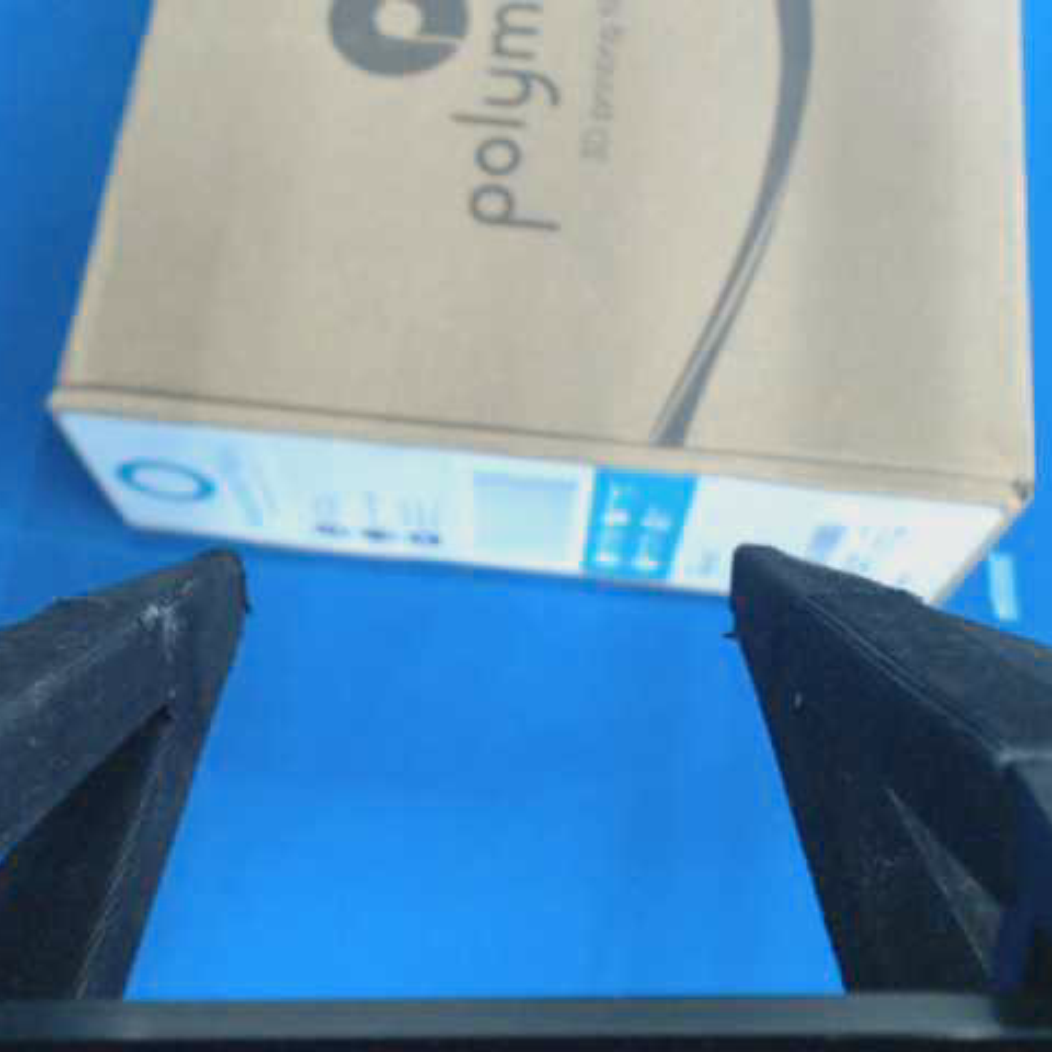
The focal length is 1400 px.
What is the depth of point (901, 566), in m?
0.310
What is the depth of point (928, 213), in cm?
29.6
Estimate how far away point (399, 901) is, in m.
0.320
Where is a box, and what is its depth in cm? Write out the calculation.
Pixel: (566, 288)
Edge pixels: (79, 300), (1028, 300)
Size in the image = 1028 - 79 = 949 px
Real size: about 19.9 cm
Distance from the camera = focal length * real size / size in the image = 1400 * 19.9 / 949 = 29.4 cm
